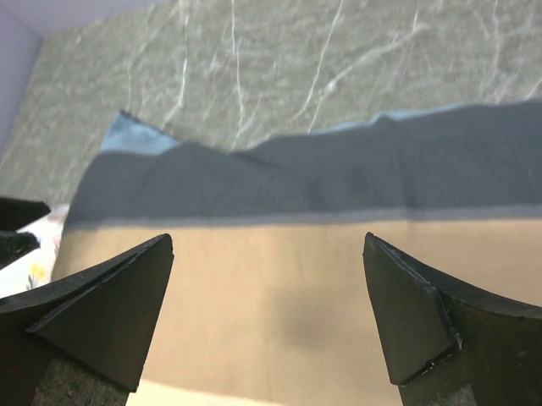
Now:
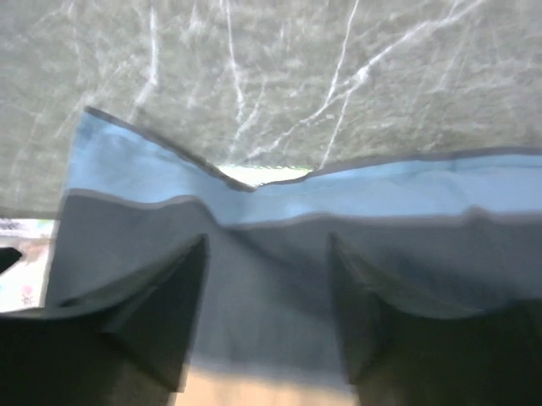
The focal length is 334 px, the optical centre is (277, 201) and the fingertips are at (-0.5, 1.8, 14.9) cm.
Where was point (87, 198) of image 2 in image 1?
[111, 154]
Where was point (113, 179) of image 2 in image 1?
[132, 146]
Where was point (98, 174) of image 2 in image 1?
[122, 144]
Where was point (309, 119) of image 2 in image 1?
[292, 119]
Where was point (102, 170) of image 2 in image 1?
[125, 143]
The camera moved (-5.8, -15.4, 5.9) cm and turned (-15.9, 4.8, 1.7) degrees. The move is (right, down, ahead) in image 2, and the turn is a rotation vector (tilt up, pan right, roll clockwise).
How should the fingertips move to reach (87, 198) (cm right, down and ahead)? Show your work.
Same point in image 1: (111, 154)
Lens distortion: small
Corrected for the turn = (111, 154) rotated by (15.9, -4.8, -1.7) degrees = (55, 54)
Shift in y = 54 - 198 = -144 px
Pixels from centre = 54 - 201 = -147 px
Depth = (focal length * move down - pixels from centre * move ahead) / shift = (334 * (-15.4) - (-147) * 5.9) / (-144) = (-5143.6 - (-867.3)) / (-144) = -4276.3 / (-144) = 29.7 cm
Right of the camera ~ -17.1 cm
Down from the camera ~ -0.3 cm
Offset = (right, down, depth) - fingertips = (-17.1, -0.3, 29.7) - (-0.5, 1.8, 14.9) = (-16.6, -2.1, 14.8) cm
Is that point where the fingertips would close? no
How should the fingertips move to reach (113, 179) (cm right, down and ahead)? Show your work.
Same point in image 1: (132, 146)
Lens distortion: small
Corrected for the turn = (132, 146) rotated by (15.9, -4.8, -1.7) degrees = (79, 44)
Shift in y = 44 - 179 = -135 px
Pixels from centre = 44 - 201 = -157 px
Depth = (focal length * move down - pixels from centre * move ahead) / shift = (334 * (-15.4) - (-157) * 5.9) / (-135) = (-5143.6 - (-926.3)) / (-135) = -4217.3 / (-135) = 31.2 cm
Right of the camera = (x - centre x) * depth / focal length = (113 - 277) * 31.2 / 334 = -15.3 cm
Down from the camera = (y - centre y) * depth / focal length = (179 - 201) * 31.2 / 334 = -2.1 cm
Offset = (right, down, depth) - fingertips = (-15.3, -2.1, 31.2) - (-0.5, 1.8, 14.9) = (-14.8, -3.9, 16.3) cm
Is that point where the fingertips would close? no
